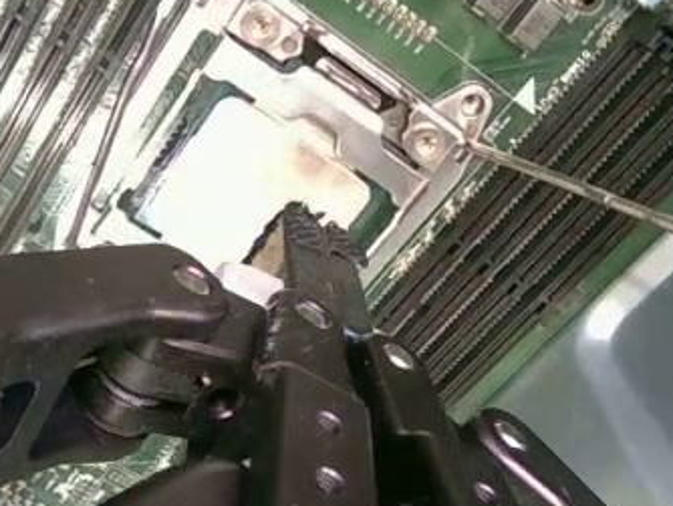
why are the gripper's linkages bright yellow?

They aren't yellow, the gripper's linkages are black.

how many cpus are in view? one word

One

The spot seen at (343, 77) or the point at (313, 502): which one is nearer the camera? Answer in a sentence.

The point at (313, 502) is nearer.

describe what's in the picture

A black robotic gripper reaches over a silver CPU in its metal socket frame on a green motherboard, with rows of dark memory slots on either side.

